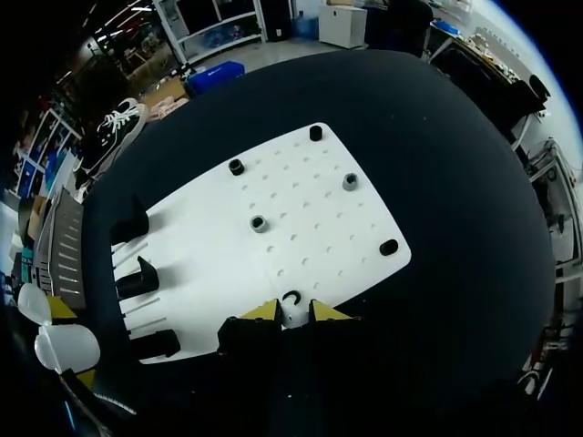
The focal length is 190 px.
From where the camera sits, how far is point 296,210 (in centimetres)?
15.2

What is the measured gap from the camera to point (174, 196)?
0.168 meters

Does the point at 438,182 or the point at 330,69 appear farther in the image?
the point at 330,69

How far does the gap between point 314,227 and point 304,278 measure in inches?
1.55

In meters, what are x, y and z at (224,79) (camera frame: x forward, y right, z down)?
(0.863, -0.438, -0.922)

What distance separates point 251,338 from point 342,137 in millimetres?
189

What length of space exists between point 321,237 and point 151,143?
28.6 centimetres

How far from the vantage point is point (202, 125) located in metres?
0.205

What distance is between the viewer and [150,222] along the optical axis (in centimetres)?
16.4

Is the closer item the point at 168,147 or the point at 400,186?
the point at 400,186

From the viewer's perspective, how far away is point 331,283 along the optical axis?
0.442 ft

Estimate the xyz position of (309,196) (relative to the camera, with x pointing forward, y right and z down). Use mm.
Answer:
(154, 11, -26)

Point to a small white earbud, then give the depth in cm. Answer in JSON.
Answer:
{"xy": [291, 317], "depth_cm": 13.0}

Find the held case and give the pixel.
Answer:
(64,348)

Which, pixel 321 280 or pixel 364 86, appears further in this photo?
pixel 364 86

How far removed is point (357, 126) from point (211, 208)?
17.2cm

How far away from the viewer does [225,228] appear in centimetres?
15.3

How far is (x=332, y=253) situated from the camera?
0.140 meters

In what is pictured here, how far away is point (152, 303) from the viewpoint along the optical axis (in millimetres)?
140
